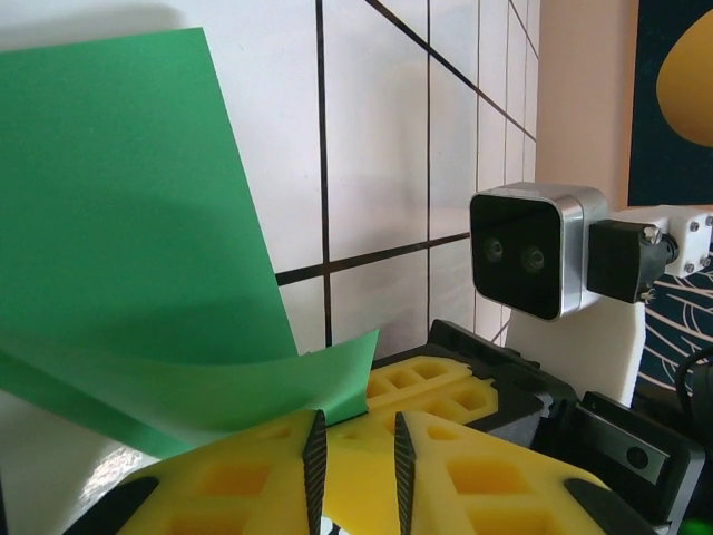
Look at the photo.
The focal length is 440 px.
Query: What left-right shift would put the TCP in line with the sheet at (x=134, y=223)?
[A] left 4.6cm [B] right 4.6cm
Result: A
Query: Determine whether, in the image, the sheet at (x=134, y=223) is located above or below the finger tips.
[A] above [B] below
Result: A
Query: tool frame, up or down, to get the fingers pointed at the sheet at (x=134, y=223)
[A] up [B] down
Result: A
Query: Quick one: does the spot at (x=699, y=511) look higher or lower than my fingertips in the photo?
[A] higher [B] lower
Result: B
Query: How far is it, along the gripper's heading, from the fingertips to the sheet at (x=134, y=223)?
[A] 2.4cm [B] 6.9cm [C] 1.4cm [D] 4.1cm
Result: C
